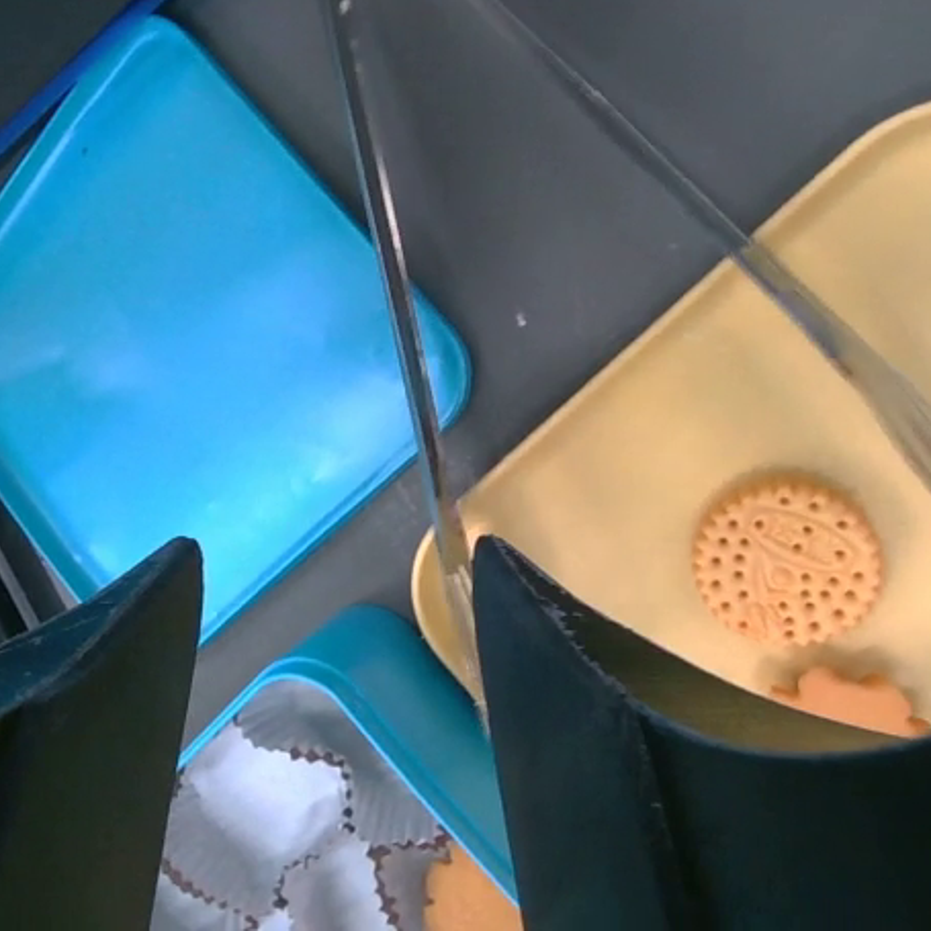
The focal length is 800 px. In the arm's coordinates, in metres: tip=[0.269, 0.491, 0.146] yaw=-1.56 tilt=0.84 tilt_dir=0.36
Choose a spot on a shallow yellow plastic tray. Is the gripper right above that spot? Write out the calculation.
Shallow yellow plastic tray: at (623, 504)
Going straight down, the gripper lands at: (475, 475)
Gap right in the image ≈ 0.047 m
Gap up in the image ≈ -0.007 m
Image right, in the arm's axes = (cos(yaw), sin(yaw)) = (cos(-1.56), sin(-1.56)) = (0.011, -1.000)
Image up, in the arm's axes = (-sin(yaw), cos(yaw)) = (1.000, 0.011)
Move = gap right * image right + gap up * image up = 0.047 * (0.011, -1.000) + (-0.007) * (1.000, 0.011) = (-0.006, -0.047) m
Goal = tip + move = (0.269, 0.491) + (-0.006, -0.047) = (0.263, 0.444) m
Distance to move = sqrt((-0.006)^2 + (-0.047)^2) = 0.047 m
Lined up (within 0.02 m)? 0.047 >= 0.02, so no
